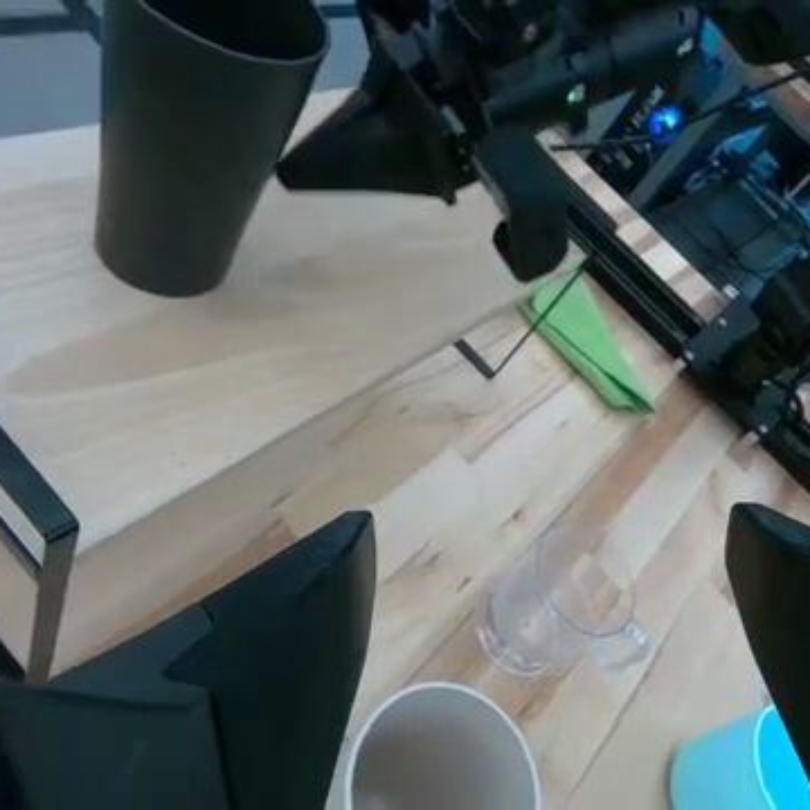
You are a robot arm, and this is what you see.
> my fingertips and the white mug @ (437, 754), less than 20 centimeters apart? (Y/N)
N
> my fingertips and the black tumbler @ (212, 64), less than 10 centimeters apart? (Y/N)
N
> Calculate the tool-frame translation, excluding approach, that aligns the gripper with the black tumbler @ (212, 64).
left 9.9 centimeters and up 8.2 centimeters
